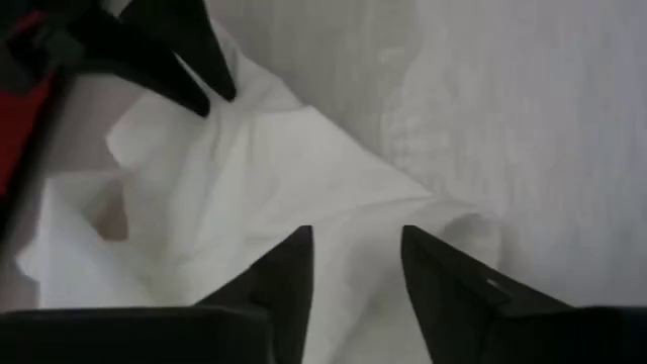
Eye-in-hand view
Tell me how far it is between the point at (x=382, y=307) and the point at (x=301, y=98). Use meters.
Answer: Around 0.137 meters
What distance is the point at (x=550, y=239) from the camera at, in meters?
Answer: Around 0.137 meters
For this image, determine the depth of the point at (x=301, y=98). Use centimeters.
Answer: Around 21.5 centimeters
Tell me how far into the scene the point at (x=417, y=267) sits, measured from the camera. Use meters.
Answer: Around 0.089 meters
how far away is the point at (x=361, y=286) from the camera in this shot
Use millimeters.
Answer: Around 158 millimeters
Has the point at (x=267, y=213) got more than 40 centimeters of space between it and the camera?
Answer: Nope
